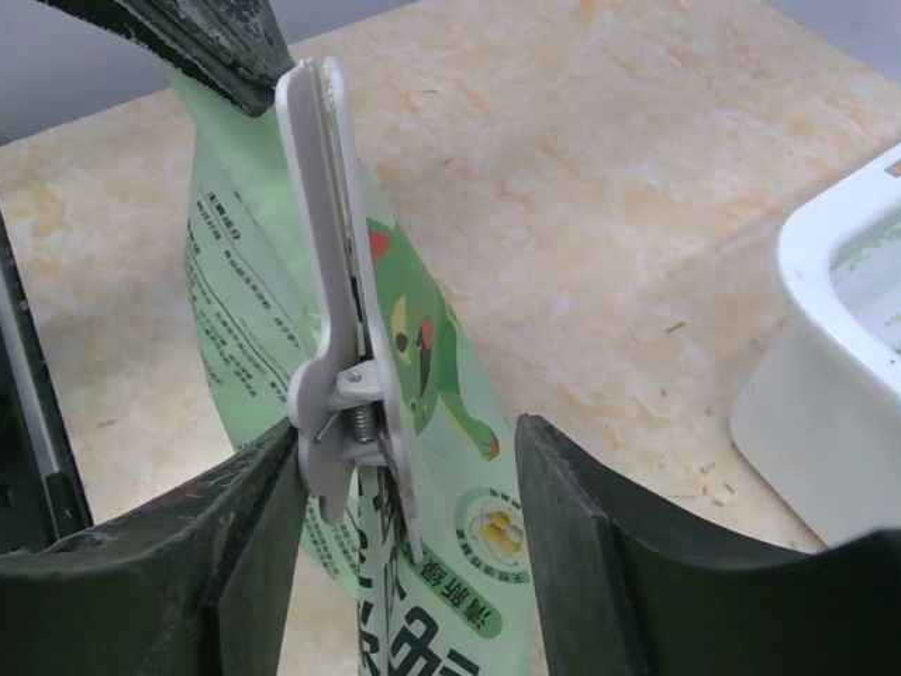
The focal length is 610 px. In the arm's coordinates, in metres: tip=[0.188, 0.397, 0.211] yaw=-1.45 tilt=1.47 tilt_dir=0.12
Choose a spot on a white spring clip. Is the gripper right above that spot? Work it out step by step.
White spring clip: at (330, 282)
Spot straight below the gripper: (417, 426)
Gap right in the picture ≈ -0.017 m
Gap up in the picture ≈ 0.014 m
Picture right, in the arm's axes = (cos(yaw), sin(yaw)) = (cos(-1.45), sin(-1.45)) = (0.121, -0.993)
Picture up, in the arm's axes = (-sin(yaw), cos(yaw)) = (0.993, 0.121)
Move = gap right × picture right + gap up × picture up = -0.017 × (0.121, -0.993) + 0.014 × (0.993, 0.121) = (0.012, 0.019) m
Goal = tip + move = (0.188, 0.397) + (0.012, 0.019) = (0.200, 0.416) m
Length of the move = √(0.012² + 0.019²) = 0.022 m
Lined up (within 0.02 m)? 0.022 ≥ 0.02, so no
